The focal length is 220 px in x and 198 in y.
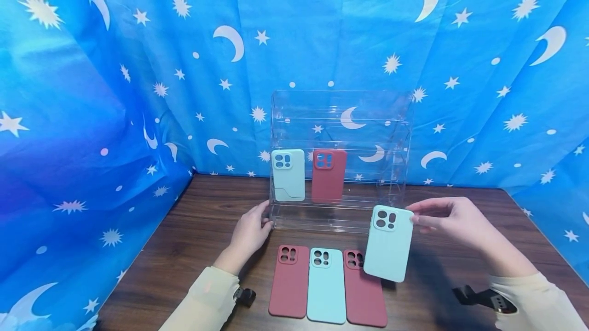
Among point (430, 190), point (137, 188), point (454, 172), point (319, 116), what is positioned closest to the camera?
point (137, 188)

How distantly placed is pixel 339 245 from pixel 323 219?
0.310 feet

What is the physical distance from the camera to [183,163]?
0.731 m

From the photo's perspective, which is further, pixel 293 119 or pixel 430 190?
pixel 430 190

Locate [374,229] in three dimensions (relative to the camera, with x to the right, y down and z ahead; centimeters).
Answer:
(16.7, 14.3, 44.4)

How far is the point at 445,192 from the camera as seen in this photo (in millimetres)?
715

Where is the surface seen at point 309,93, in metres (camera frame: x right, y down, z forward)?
(0.044, -0.195, 0.539)

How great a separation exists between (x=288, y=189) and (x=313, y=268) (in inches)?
8.16

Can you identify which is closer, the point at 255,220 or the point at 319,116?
the point at 255,220

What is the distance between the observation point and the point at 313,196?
0.553 metres

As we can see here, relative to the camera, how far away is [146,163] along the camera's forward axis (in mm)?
498

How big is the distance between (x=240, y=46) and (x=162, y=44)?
0.617 feet

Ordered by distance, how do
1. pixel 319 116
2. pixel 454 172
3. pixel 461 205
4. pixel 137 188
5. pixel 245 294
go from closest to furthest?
pixel 461 205 → pixel 245 294 → pixel 137 188 → pixel 319 116 → pixel 454 172

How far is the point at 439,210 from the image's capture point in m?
0.404

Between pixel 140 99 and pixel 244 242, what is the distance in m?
0.436

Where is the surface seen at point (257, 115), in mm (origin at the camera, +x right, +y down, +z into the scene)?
(-90, -148, 590)

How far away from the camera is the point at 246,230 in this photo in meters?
0.471

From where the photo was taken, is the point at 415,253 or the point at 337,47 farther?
the point at 415,253

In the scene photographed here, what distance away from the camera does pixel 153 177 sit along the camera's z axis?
52.2cm

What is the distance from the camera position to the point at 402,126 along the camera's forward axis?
556mm

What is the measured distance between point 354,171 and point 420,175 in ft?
0.646

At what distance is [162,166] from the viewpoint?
55.9 centimetres

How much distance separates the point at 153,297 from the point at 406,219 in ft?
1.836
